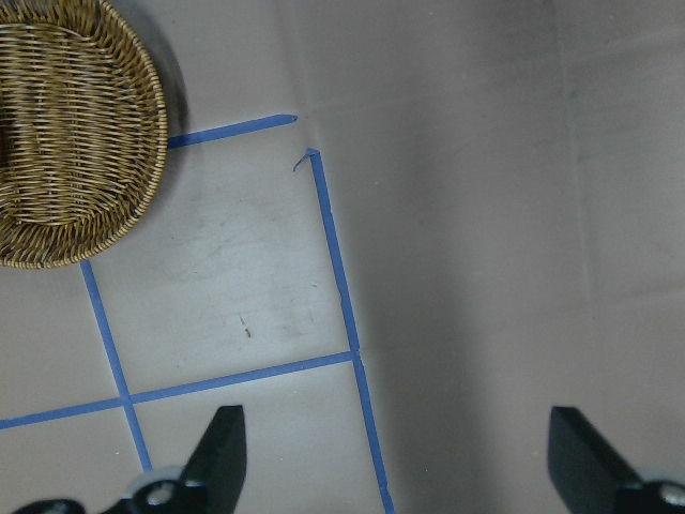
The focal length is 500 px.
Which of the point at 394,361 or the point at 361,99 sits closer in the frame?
the point at 361,99

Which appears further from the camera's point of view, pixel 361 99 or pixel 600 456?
pixel 361 99

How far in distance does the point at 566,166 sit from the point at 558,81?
0.252 feet

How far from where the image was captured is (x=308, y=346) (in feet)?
1.645

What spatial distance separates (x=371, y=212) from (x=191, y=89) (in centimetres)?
19.7

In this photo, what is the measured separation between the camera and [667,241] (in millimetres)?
487

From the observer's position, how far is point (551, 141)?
1.517 feet

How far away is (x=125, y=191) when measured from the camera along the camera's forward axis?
0.457 metres

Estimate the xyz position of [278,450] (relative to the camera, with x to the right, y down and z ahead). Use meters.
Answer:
(-0.077, 0.204, 0.526)

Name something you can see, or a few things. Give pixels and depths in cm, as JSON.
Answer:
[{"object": "basket", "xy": [64, 140], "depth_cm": 45.0}]

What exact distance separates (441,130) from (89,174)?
32.5 cm

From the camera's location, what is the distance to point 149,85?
1.377ft

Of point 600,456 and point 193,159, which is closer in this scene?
point 600,456

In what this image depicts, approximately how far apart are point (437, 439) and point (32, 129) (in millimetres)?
493

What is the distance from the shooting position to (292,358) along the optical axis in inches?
19.83

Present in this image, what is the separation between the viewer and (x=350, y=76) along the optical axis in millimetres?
446

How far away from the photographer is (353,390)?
0.513 m

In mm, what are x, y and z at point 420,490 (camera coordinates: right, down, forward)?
(73, 252, 537)
